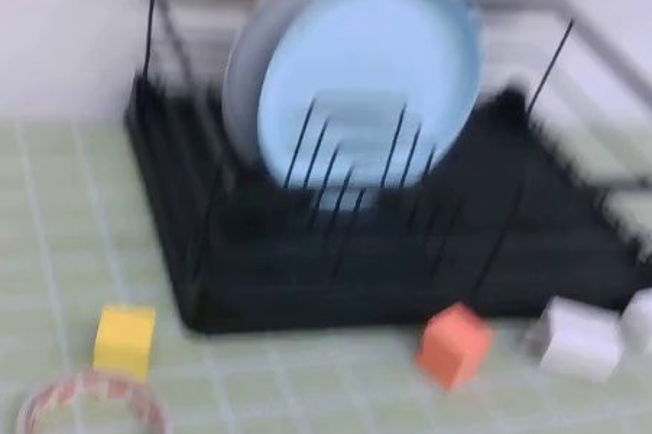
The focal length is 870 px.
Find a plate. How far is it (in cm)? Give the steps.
Pixel: (367, 87)
Edges: (265, 77), (479, 77)
Span in pixels = 479 - 265 = 214 px
Real span ≈ 17.8 cm
Depth = focal length * real span / span in pixels = 870 * 17.8 / 214 = 72.4 cm
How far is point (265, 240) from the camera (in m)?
0.695
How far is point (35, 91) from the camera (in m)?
0.775
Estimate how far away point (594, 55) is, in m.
0.899
